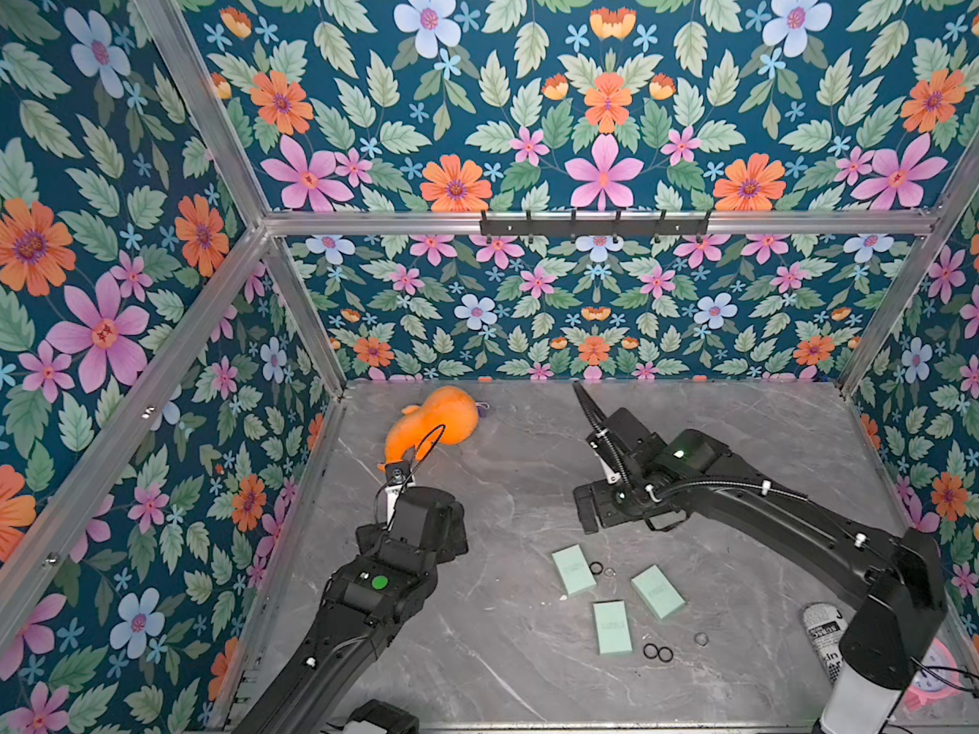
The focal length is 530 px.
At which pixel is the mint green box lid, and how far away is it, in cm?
(612, 629), 85.6 cm
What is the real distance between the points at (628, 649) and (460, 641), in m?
0.271
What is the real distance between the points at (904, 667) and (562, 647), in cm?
52.2
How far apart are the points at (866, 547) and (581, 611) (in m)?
0.524
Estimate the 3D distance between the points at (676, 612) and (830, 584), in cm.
43.3
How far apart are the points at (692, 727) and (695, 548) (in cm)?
28.9
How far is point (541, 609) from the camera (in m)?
0.903
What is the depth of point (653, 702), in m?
0.813
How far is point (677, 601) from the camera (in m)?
0.883
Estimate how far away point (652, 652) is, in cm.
85.5
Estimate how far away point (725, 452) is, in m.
0.575
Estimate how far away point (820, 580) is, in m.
0.511
